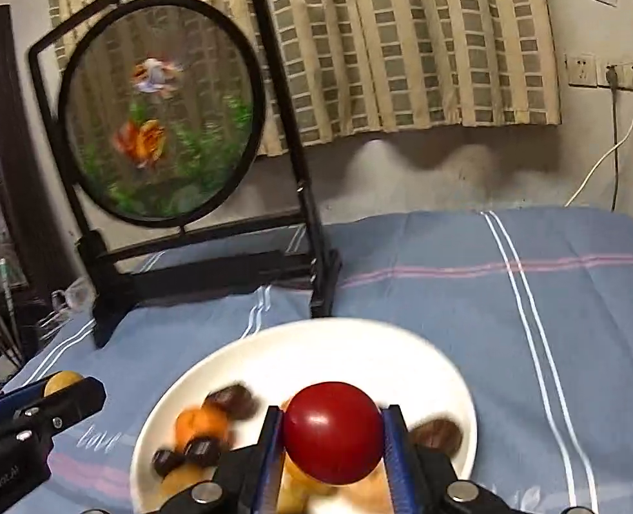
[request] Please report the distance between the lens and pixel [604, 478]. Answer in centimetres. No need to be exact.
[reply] 16 centimetres.
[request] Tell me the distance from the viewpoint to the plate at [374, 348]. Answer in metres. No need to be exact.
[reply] 0.33 metres.
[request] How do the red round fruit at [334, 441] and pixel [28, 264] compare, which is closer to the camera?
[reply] The red round fruit at [334, 441].
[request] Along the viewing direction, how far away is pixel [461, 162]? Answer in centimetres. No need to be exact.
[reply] 99 centimetres.
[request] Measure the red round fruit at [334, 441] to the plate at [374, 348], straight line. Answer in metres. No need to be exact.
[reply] 0.24 metres.
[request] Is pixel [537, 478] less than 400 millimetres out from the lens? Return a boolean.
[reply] True
